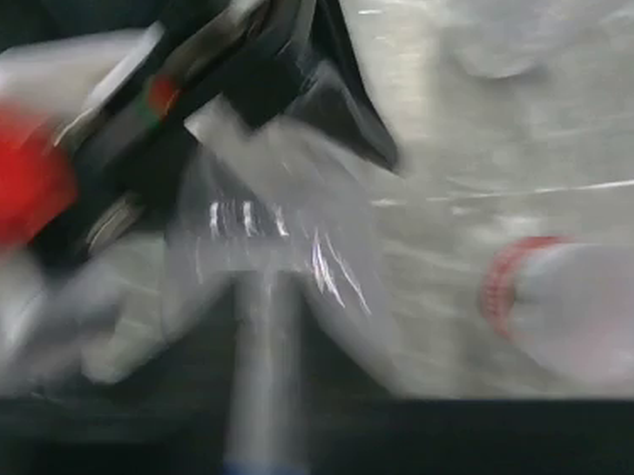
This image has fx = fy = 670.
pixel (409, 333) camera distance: 43.8cm
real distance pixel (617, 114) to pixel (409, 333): 19.3cm
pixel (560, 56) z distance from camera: 42.4cm
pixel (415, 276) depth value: 43.5cm
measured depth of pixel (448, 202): 43.2cm
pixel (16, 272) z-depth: 10.6cm
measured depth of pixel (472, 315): 43.6cm
